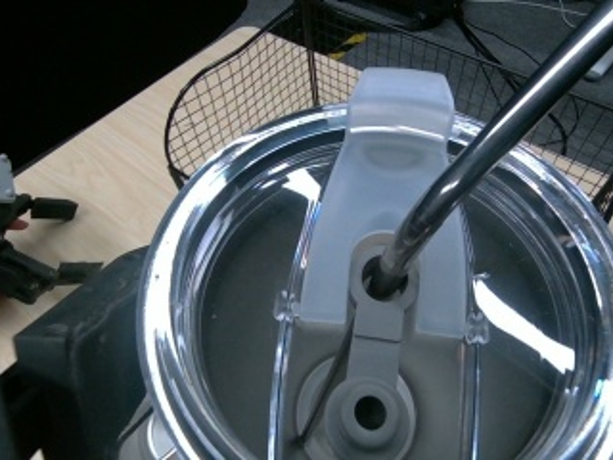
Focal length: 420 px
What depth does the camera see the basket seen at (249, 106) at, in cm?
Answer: 57.2
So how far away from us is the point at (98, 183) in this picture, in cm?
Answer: 52.1
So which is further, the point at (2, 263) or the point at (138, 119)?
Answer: point at (138, 119)
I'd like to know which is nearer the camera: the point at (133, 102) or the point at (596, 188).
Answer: point at (596, 188)
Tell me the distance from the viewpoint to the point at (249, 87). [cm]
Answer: 59.4
